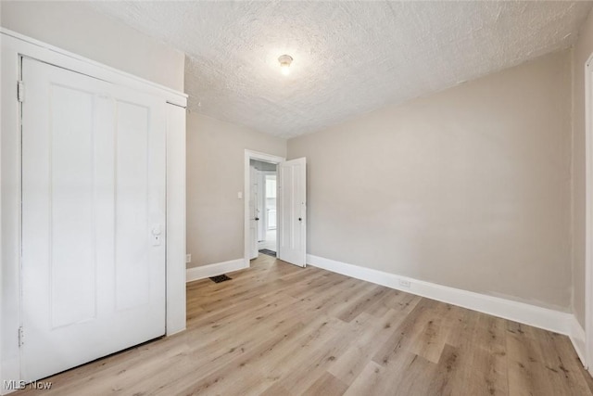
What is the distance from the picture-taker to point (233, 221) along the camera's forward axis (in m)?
3.81

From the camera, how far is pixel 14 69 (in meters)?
1.31

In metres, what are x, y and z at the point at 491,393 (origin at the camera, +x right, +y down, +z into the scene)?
(1.27, 1.27, 1.37)

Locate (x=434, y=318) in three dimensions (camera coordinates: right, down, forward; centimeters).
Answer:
(147, 129, 225)

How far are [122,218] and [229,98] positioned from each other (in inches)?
79.9

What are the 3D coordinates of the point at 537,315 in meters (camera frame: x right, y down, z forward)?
(2.37, 1.15, 2.06)

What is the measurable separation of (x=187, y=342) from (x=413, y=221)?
9.61 ft

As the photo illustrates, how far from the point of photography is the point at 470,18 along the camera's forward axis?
1614 mm

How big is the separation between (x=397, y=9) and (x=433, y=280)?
2.89 metres

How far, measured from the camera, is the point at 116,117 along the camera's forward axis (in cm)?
165

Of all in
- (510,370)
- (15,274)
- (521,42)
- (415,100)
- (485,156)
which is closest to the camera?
(15,274)

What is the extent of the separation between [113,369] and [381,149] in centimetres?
371

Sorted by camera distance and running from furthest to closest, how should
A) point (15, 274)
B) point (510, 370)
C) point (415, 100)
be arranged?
1. point (415, 100)
2. point (510, 370)
3. point (15, 274)

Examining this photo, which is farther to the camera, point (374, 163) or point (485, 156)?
point (374, 163)

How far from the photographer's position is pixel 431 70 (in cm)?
225

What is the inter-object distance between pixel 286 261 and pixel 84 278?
325 centimetres

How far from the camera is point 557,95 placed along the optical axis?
201 centimetres

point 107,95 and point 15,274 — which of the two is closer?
point 15,274

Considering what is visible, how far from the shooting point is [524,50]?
6.47 feet

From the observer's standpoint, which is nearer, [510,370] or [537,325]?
[510,370]

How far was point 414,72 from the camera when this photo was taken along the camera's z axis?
7.54 feet

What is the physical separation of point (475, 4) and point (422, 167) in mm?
1684

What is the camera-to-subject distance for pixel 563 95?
1.98m
